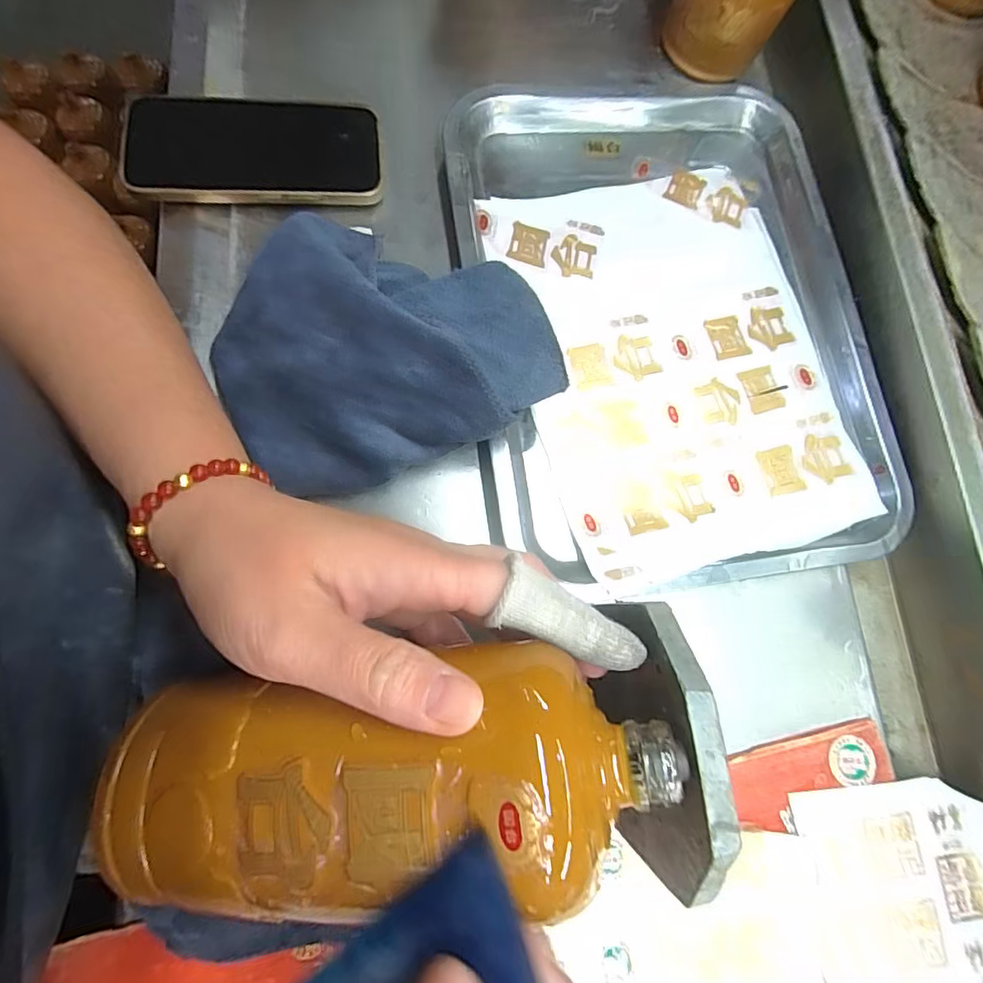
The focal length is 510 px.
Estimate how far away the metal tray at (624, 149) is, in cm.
34.2
